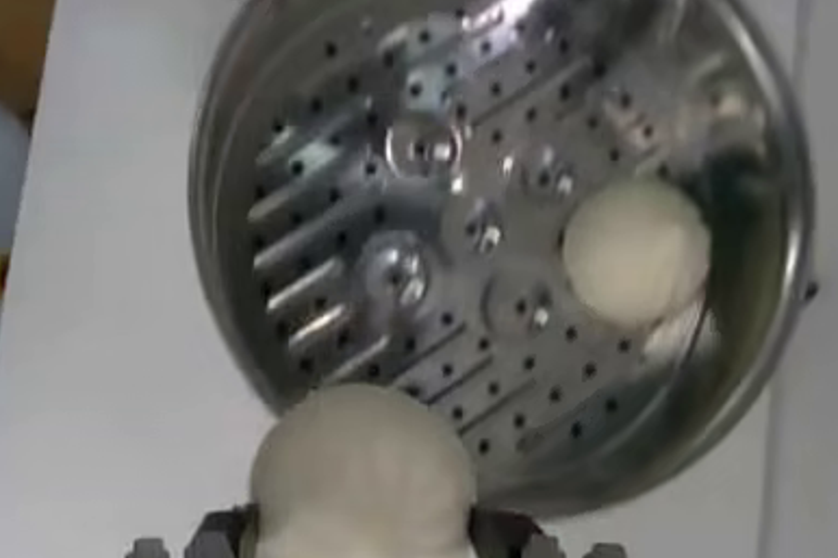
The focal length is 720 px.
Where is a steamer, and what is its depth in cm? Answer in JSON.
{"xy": [500, 213], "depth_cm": 39.5}
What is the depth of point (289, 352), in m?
0.376
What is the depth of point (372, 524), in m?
0.227
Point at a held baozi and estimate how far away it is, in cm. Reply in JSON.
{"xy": [361, 485], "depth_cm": 22.8}
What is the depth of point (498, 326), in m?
0.392
